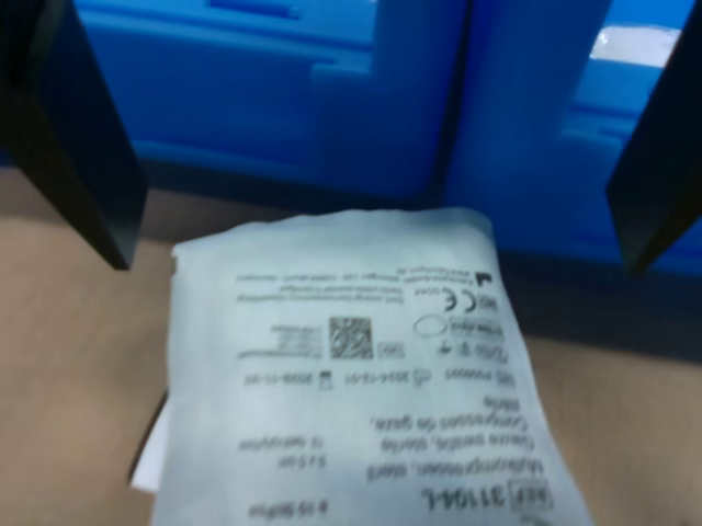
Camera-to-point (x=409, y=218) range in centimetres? 14.7
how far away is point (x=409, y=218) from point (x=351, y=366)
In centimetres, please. 4.0
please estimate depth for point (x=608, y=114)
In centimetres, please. 13.5
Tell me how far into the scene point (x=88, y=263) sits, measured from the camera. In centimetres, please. 17.2
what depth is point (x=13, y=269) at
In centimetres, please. 16.9
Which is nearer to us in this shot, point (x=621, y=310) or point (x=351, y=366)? point (x=351, y=366)
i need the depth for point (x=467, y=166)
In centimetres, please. 15.1
